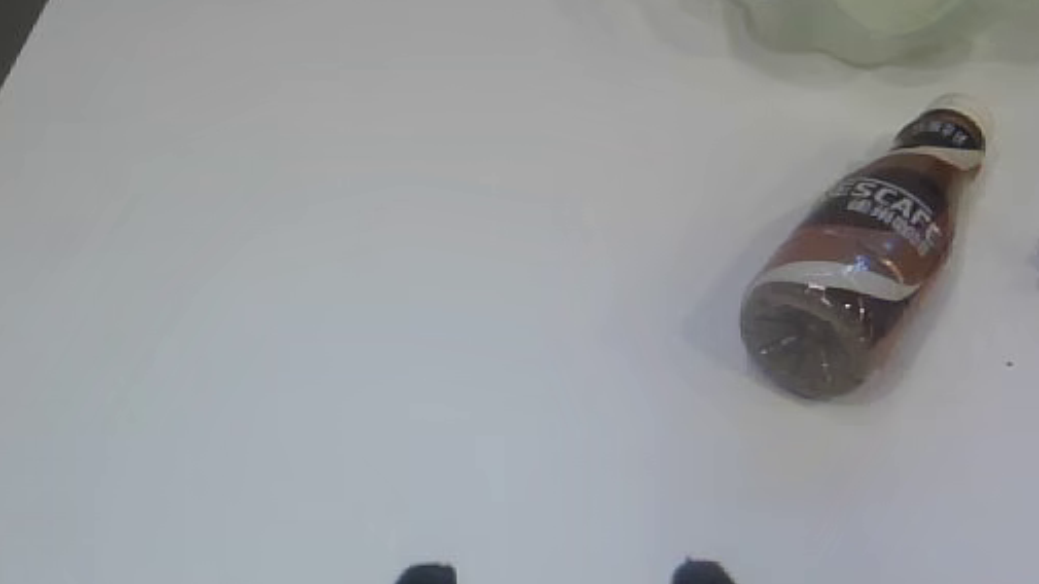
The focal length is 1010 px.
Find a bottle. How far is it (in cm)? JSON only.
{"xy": [836, 295], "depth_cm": 36.5}
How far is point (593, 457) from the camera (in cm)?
39.5
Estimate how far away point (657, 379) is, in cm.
41.7
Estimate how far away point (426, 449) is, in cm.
40.1
